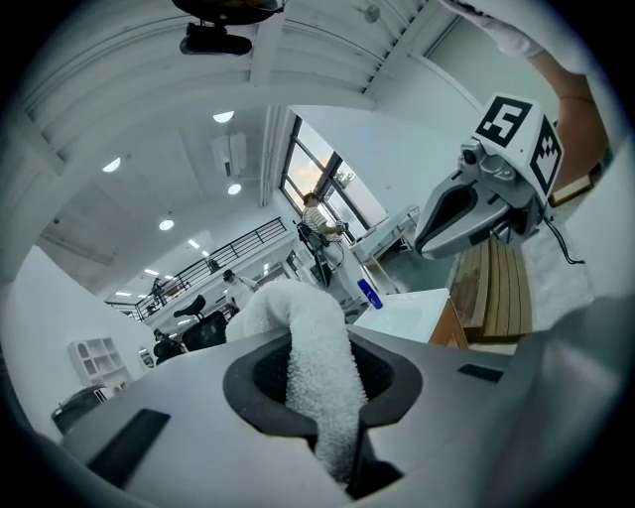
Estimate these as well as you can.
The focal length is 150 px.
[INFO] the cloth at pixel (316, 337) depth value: 6.8 centimetres
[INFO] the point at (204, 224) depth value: 521.2 centimetres
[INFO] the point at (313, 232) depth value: 185.5 centimetres
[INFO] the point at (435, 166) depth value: 174.4 centimetres
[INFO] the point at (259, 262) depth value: 602.0 centimetres
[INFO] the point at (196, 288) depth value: 484.9 centimetres
